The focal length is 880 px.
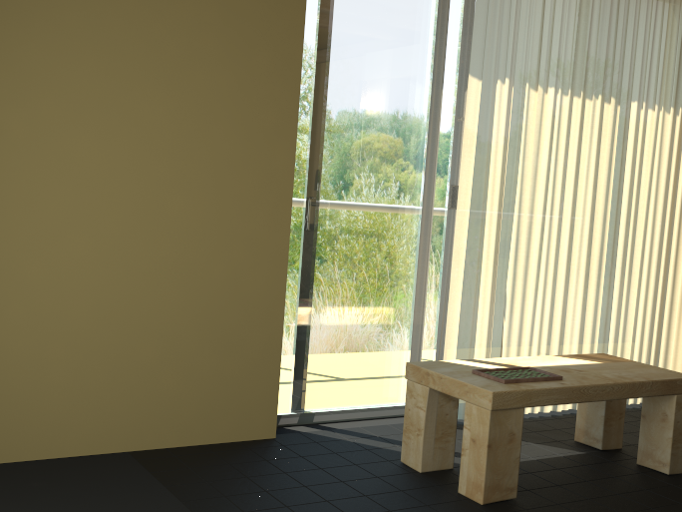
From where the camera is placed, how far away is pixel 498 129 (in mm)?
4135

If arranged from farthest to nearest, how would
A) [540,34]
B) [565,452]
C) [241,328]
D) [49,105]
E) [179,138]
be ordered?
[540,34] > [565,452] > [241,328] > [179,138] > [49,105]

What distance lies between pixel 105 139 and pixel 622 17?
2.74 metres

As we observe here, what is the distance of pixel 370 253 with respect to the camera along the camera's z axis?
4088 mm

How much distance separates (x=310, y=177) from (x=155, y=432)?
4.15 ft

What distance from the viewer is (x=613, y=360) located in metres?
3.89

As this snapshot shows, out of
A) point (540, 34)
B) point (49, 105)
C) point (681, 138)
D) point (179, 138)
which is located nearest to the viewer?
point (49, 105)

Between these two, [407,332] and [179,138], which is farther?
[407,332]

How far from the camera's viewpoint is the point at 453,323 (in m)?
4.11

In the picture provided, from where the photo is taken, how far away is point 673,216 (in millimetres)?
4828

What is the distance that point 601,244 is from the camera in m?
4.57

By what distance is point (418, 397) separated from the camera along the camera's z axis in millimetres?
3423

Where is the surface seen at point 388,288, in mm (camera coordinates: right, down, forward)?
(223, 154, 4159)

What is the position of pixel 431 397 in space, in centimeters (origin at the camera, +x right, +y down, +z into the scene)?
(34, 54, 338)

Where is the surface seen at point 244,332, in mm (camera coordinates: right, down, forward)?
(-391, 312, 3602)

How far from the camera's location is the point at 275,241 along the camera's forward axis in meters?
3.63

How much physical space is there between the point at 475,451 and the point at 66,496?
4.56 ft

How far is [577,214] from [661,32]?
110cm

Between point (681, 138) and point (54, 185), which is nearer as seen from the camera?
point (54, 185)

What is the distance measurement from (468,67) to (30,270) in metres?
2.29

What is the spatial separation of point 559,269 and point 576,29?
1.19 meters

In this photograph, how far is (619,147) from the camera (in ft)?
15.0

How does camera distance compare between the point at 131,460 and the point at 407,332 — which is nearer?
the point at 131,460
